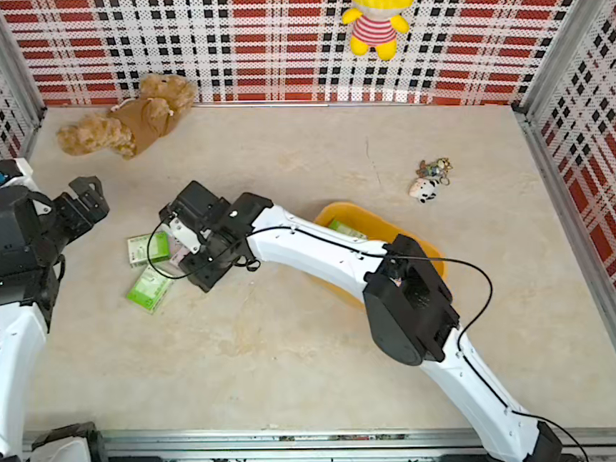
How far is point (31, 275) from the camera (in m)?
0.592
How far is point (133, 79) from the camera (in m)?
1.231
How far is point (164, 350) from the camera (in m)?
0.876
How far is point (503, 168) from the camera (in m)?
1.124
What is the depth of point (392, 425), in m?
0.805
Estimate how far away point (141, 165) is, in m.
1.133
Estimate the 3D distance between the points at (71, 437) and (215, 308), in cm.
33.1
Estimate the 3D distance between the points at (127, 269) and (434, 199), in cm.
62.2
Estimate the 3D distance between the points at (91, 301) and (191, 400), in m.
0.252
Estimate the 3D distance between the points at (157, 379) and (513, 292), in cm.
63.8
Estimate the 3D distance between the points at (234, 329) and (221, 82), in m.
0.594
